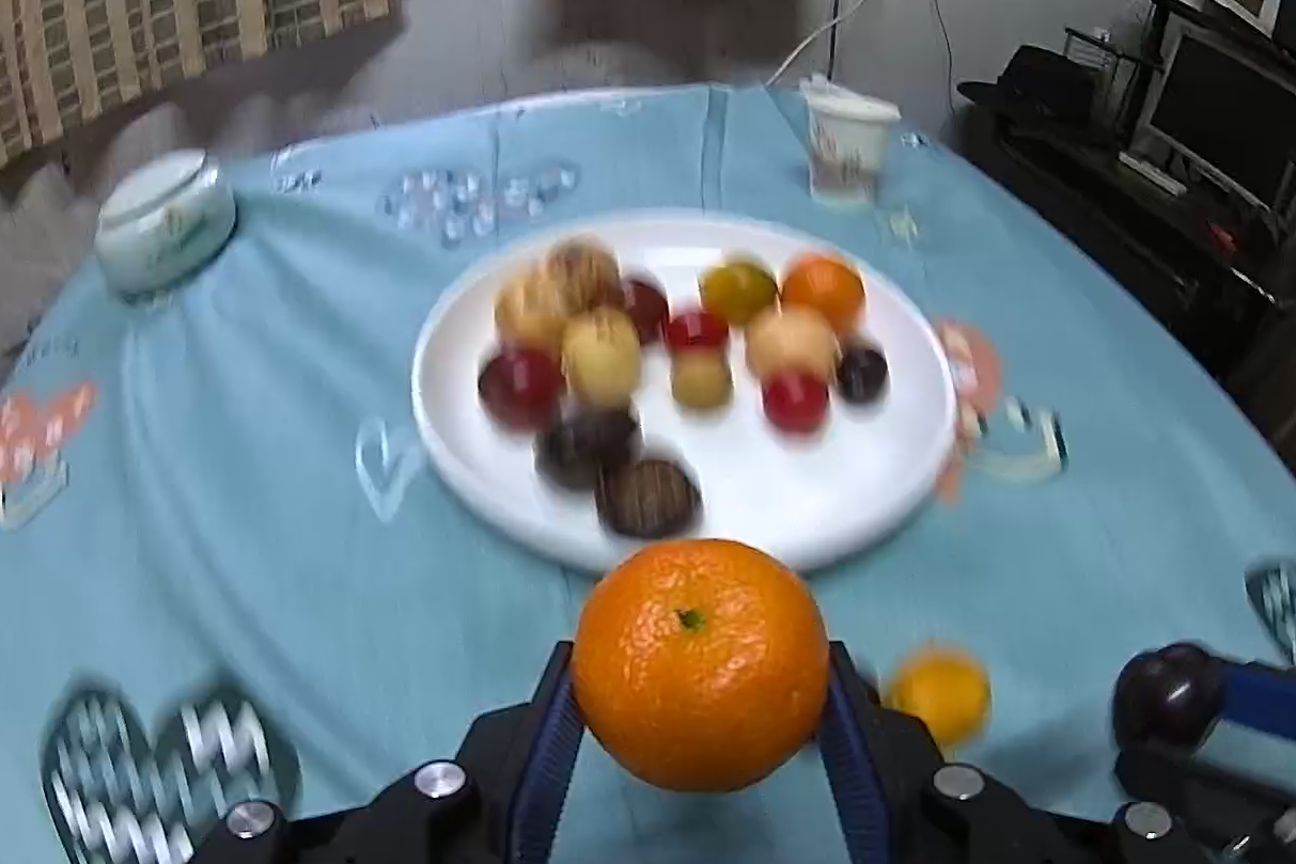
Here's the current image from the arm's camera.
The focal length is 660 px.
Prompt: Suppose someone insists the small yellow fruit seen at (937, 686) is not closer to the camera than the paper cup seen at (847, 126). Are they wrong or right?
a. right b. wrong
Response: b

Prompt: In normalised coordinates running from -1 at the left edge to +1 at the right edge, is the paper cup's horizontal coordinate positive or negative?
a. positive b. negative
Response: a

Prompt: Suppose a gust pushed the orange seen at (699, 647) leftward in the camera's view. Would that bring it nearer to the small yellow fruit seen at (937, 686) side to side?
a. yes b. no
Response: b

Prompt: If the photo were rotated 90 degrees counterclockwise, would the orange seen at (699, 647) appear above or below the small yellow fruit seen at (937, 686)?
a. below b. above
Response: a

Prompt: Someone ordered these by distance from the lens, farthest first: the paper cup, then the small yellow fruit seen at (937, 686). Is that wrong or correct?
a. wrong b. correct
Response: b

